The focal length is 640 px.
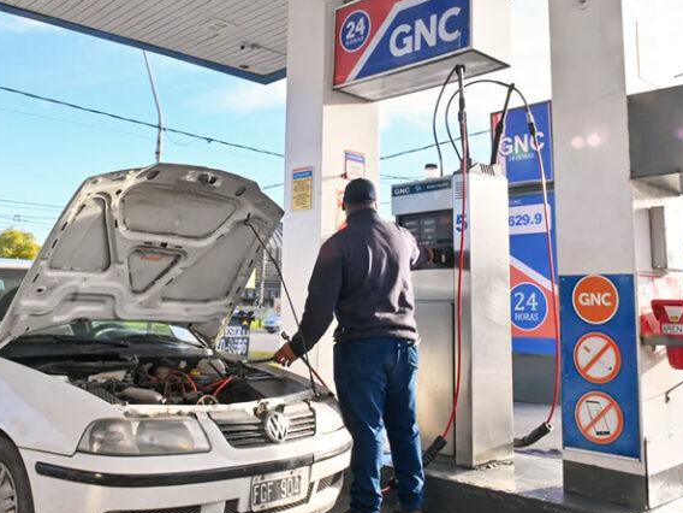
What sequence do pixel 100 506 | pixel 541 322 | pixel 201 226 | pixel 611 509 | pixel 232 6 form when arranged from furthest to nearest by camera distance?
pixel 541 322 → pixel 232 6 → pixel 201 226 → pixel 611 509 → pixel 100 506

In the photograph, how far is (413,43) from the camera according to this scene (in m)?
4.63

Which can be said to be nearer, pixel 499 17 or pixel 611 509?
pixel 611 509

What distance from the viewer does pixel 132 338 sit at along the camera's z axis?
4.15 m

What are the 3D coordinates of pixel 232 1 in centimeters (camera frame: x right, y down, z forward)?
(-117, -272, 686)

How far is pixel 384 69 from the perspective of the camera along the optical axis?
4793 mm

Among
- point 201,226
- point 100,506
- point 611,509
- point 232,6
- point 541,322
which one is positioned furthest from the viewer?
point 541,322

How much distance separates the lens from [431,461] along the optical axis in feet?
13.9

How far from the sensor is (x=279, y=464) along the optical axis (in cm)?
282

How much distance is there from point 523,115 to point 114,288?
6899mm

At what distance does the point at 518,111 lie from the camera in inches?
356

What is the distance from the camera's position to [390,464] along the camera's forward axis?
14.0 ft

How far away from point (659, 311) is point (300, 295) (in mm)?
2645

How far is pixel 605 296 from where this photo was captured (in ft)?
11.5

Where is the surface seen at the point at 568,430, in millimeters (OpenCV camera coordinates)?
(1242, 955, 3596)

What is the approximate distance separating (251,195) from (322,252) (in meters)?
0.61

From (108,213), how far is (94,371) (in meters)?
0.83

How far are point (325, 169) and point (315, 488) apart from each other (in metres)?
2.65

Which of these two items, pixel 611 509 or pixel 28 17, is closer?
pixel 611 509

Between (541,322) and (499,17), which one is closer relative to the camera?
(499,17)

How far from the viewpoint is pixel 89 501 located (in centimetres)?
242

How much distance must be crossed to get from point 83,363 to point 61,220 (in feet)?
2.60

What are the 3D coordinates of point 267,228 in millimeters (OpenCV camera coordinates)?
(-473, -180, 4093)
